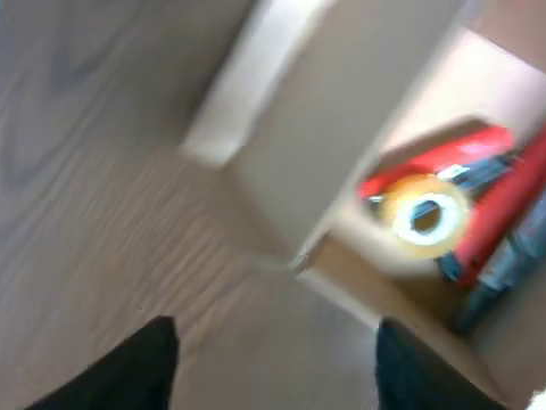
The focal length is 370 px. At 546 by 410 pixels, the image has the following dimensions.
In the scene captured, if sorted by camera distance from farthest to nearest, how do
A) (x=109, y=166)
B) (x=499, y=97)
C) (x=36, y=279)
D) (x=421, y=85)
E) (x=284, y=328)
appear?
(x=36, y=279)
(x=109, y=166)
(x=284, y=328)
(x=499, y=97)
(x=421, y=85)

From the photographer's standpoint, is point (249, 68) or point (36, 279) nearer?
point (249, 68)

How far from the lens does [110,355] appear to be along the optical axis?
0.232 ft

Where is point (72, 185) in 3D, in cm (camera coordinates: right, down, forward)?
(-19.0, -1.9, 34.8)

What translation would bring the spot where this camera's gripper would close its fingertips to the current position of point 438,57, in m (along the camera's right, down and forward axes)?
(0.082, -0.106, 0.086)

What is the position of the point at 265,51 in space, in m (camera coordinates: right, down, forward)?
(-0.006, -0.118, 0.284)

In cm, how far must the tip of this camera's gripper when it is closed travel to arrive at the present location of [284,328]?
23.2

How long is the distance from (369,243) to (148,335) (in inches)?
9.27

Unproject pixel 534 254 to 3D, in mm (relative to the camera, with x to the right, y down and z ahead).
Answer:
(182, 34, 255)

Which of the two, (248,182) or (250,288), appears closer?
(248,182)

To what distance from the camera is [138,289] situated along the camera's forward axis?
34.3 cm

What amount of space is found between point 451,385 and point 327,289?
0.14m

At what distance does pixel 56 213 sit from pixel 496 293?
15.23 inches

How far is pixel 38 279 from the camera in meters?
0.37

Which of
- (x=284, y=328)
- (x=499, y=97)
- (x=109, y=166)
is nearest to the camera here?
(x=499, y=97)

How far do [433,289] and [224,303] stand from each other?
173 millimetres

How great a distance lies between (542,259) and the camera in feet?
0.83

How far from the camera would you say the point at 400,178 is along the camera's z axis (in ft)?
0.88

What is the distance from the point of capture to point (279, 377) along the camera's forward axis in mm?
320

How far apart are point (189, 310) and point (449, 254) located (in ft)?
0.73

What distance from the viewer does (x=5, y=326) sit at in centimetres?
38.2

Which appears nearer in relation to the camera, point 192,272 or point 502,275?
point 502,275

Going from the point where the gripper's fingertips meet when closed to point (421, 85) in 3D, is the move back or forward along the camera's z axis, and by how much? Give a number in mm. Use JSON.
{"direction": "forward", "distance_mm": 89}

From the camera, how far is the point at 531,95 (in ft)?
0.84

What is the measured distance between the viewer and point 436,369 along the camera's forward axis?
0.07 m

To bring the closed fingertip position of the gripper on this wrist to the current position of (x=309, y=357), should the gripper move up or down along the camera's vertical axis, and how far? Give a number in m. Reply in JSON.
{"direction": "down", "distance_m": 0.095}

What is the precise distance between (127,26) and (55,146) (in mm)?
131
